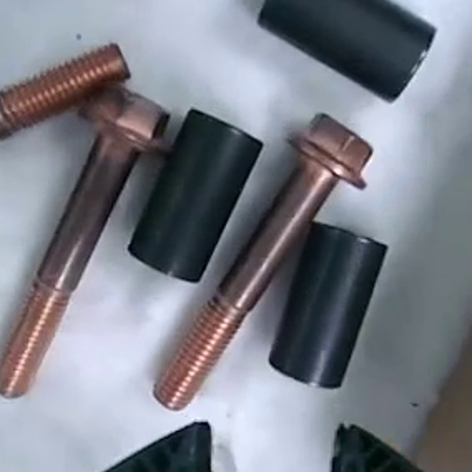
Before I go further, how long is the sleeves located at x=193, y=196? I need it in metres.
0.033
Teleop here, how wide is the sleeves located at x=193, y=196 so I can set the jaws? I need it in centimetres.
1.7
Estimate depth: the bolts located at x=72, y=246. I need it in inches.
6.4
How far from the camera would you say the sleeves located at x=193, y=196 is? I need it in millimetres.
156
